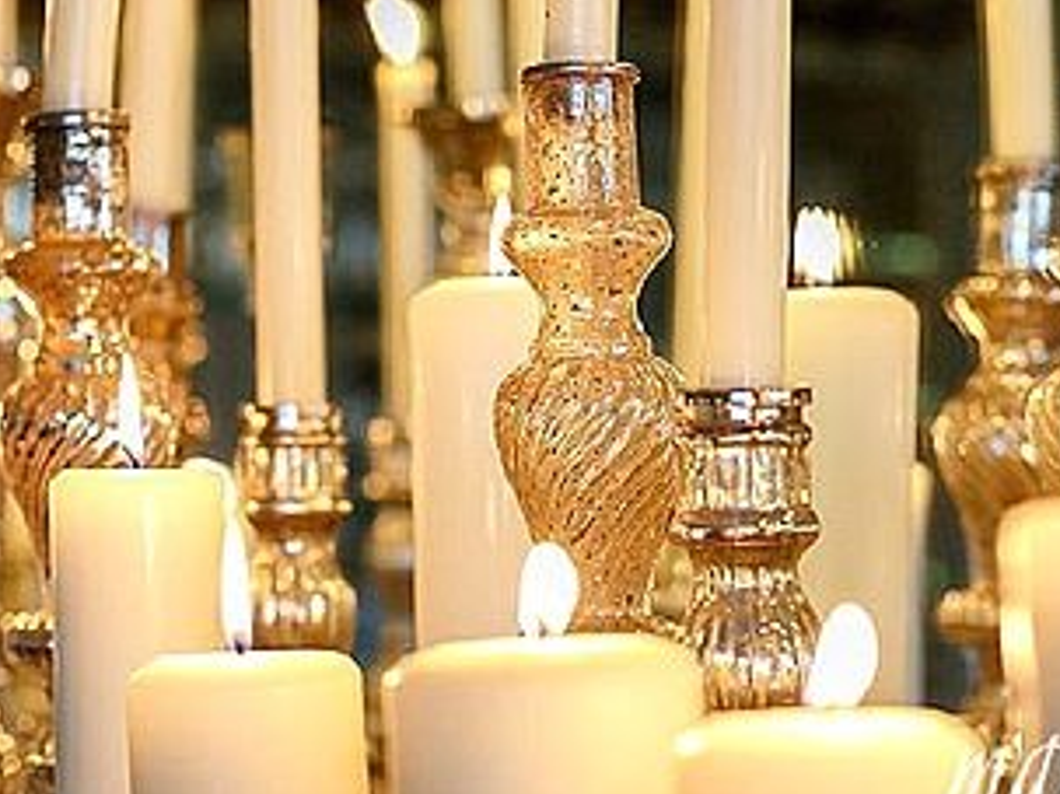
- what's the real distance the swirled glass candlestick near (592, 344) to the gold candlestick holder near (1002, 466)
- 20 centimetres.
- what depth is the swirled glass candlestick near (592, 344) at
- 125 centimetres.
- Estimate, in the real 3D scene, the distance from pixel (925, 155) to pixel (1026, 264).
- 20 centimetres.
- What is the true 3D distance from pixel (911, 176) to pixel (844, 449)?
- 24 centimetres.
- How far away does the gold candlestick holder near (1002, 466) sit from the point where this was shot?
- 141 centimetres.
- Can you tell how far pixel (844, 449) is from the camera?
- 140 centimetres.
